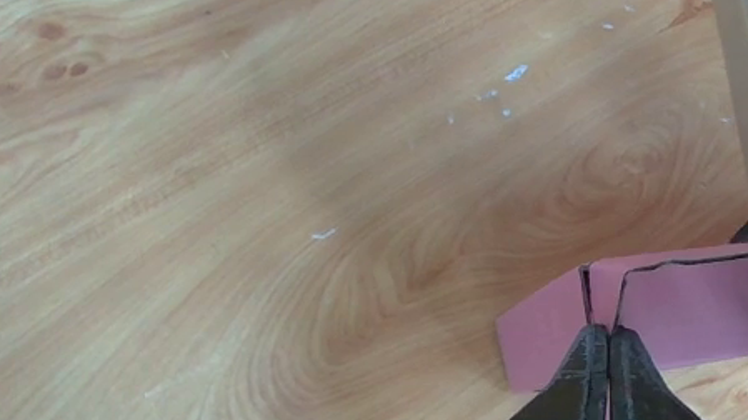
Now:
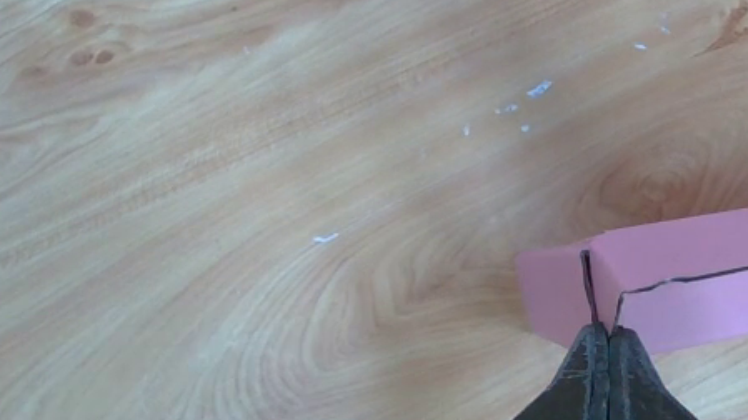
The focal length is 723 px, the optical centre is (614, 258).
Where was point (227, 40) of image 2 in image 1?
[204, 44]
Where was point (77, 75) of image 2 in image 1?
[52, 90]
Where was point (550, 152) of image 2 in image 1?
[533, 134]
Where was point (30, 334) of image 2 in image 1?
[32, 356]
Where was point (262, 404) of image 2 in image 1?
[277, 403]
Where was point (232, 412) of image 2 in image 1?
[248, 415]
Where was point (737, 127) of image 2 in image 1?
[704, 97]
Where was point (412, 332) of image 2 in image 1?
[417, 319]
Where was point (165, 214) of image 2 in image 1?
[159, 223]
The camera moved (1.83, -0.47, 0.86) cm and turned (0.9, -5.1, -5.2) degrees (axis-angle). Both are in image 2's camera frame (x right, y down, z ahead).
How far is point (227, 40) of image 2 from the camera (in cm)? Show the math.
Match in image 1: (204, 44)
Lens distortion: small
With the camera's turn undone = (204, 44) rotated by (-0.9, 5.1, 5.2) degrees = (306, 34)
Shift in x = 306 − 227 = 79 px
Pixels from centre = 306 − 614 = -308 px
Depth = (focal length × move right − pixels from centre × move ahead) ÷ shift = (723 × 1.83 − (-308) × 0.86) ÷ 79 = (1323.09 − (-264.88)) ÷ 79 = 1587.97 ÷ 79 = 20.1 cm
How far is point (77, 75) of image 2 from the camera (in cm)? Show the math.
Match in image 1: (52, 90)
Lens distortion: too large to triangulate
Depth by eye ≈ 19.1 cm
